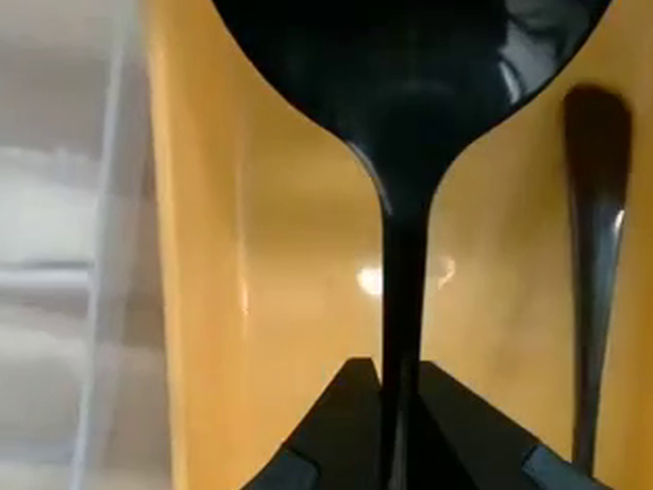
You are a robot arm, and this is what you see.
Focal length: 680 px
1. The black spoon located at (397, 19) is how far from the camera? Report lengths in inches.
~3.1 inches
2. The spot at pixel (572, 272) is how far from the black spoon located at (397, 19)? Report lengths in inches.
~5.3 inches
3. How far into the scene is the spot at pixel (299, 413), counting from the camera? Report lengths in inches.
~7.9 inches
4. How far is the spot at pixel (597, 463) from the spot at pixel (153, 322)? Report lengths in inches.
~5.5 inches
